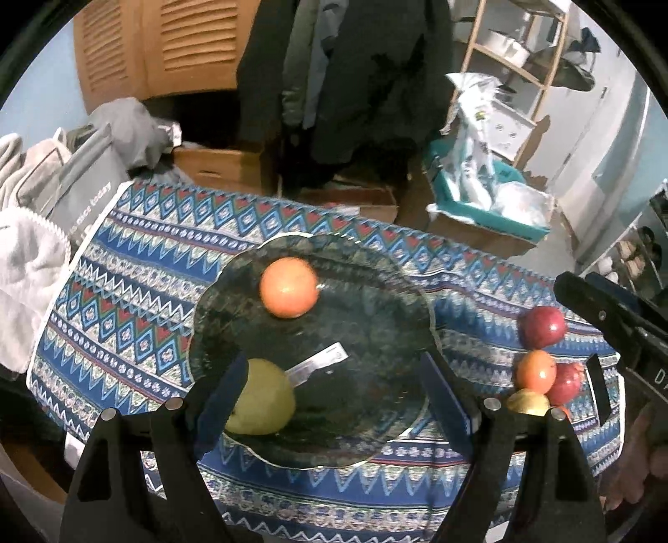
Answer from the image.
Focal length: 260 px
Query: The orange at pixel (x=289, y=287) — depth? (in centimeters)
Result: 25.3
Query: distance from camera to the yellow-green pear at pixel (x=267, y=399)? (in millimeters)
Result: 186
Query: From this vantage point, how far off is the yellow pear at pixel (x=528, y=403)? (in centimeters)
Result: 20.0
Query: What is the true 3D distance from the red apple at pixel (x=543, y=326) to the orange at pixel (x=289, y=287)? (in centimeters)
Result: 34.4
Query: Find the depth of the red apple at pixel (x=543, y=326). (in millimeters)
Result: 265
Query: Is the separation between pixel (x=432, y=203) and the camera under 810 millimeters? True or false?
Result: true
